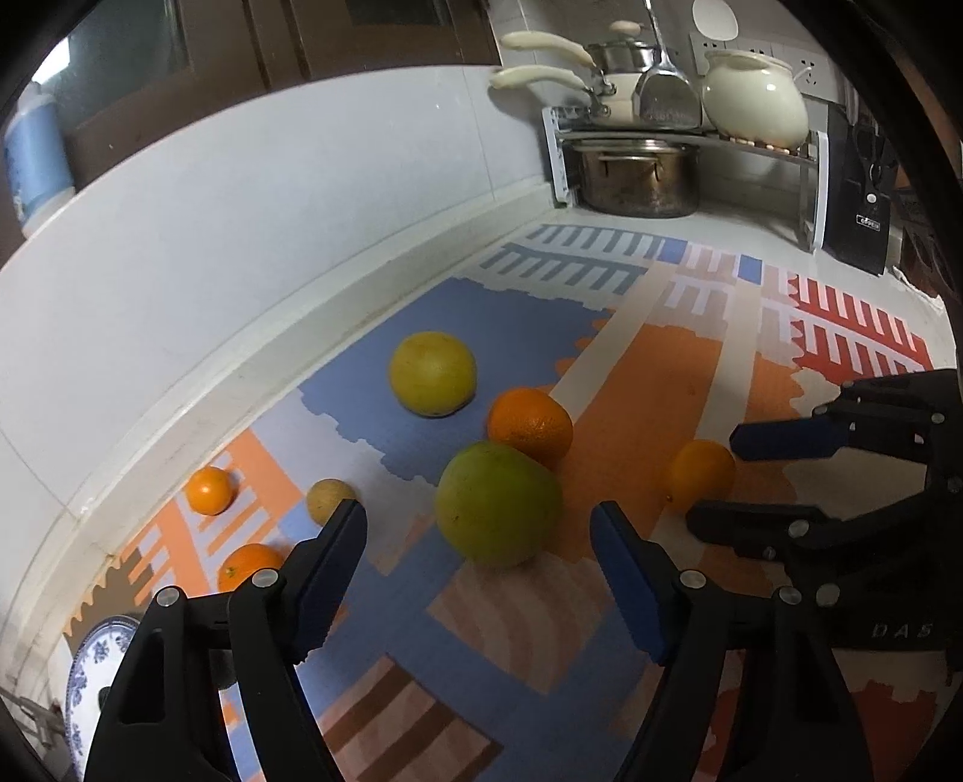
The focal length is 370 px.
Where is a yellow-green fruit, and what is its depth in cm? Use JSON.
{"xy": [496, 500], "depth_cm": 12.0}
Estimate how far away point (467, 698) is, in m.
0.105
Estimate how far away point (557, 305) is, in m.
0.285
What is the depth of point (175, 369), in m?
0.220
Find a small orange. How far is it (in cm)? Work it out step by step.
Location: (526, 419)
Edges: (492, 403), (571, 441)
Span in the image = √((571 − 492)² + (441 − 403)²) = 88 px
Actual span ≈ 3.9 cm
Distance = focal length × actual span ÷ span in the image = 370 × 3.9 ÷ 88 = 16.4 cm
